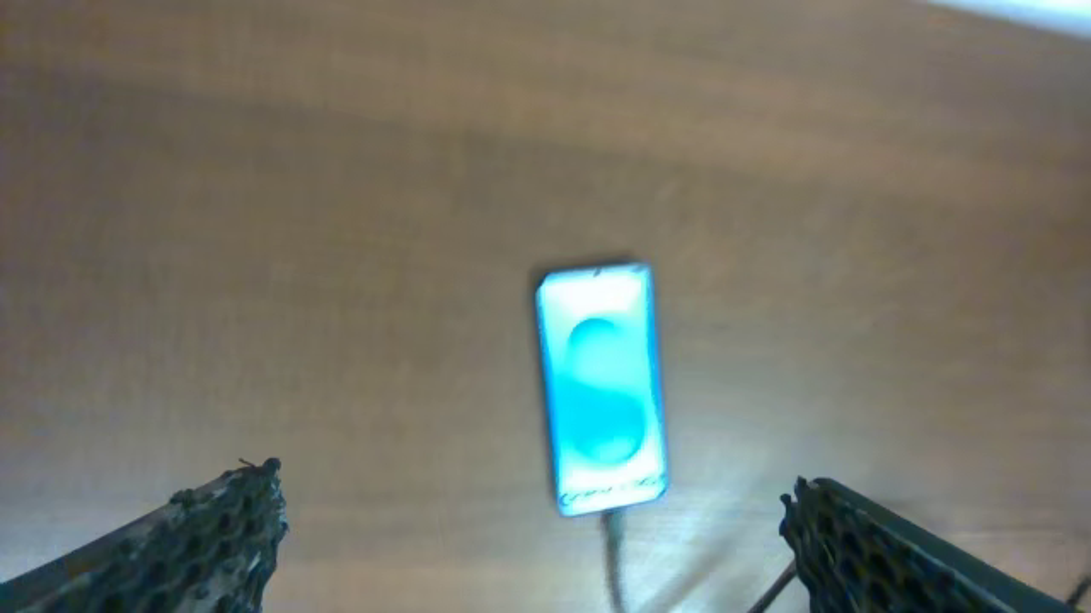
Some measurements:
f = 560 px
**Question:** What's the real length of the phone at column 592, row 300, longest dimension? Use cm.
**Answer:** 15.9 cm, roughly.

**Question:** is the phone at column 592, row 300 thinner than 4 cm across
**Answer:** No.

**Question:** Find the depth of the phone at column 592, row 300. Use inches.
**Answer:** Somewhere near 14.0 in.

